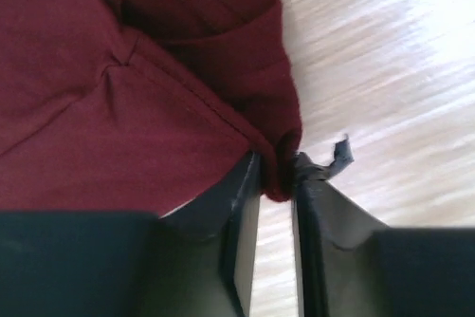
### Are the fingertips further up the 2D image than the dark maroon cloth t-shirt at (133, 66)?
No.

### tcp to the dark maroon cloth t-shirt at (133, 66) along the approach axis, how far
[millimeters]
29 millimeters.

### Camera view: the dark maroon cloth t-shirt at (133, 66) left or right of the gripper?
Left.

